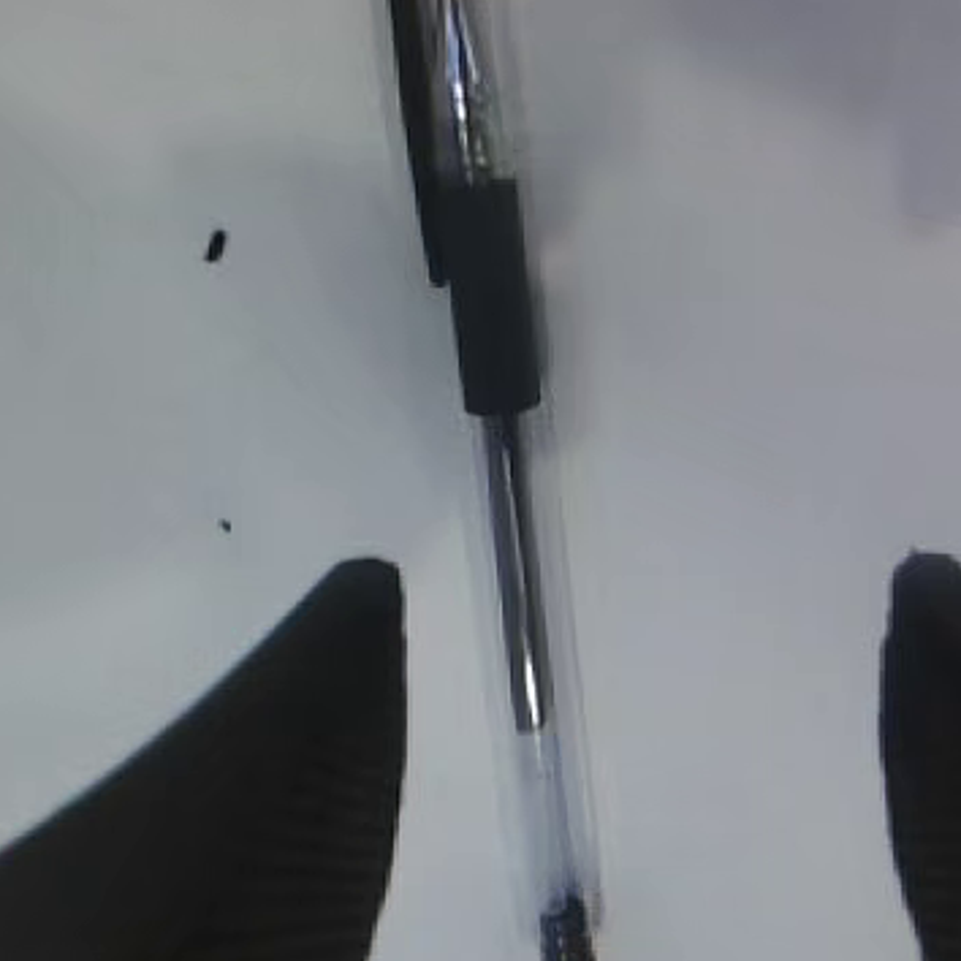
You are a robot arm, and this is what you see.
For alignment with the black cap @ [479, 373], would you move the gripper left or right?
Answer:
left
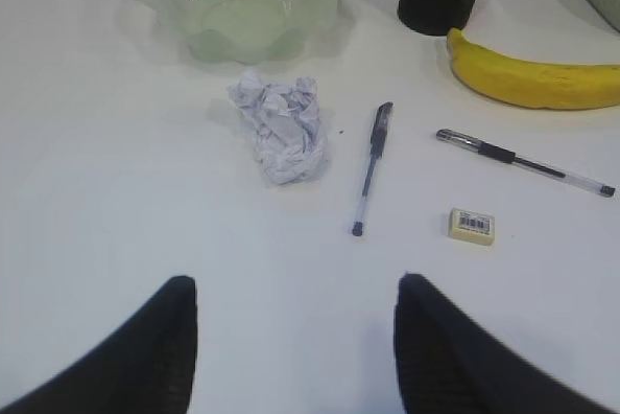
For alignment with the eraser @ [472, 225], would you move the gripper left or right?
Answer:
right
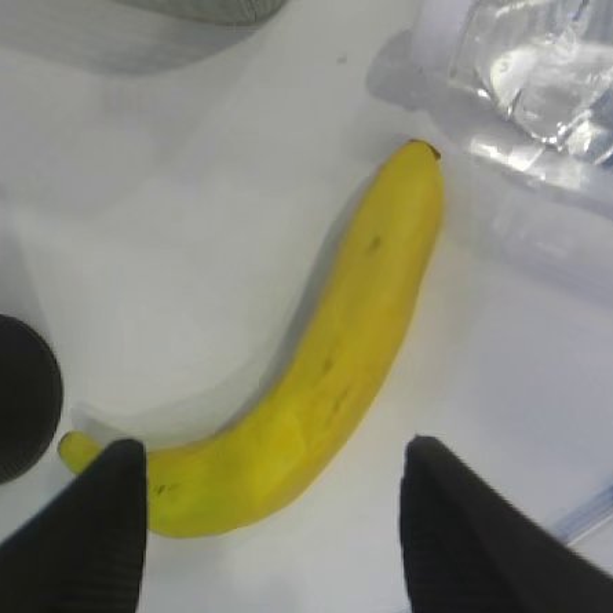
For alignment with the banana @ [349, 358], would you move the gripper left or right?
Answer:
right
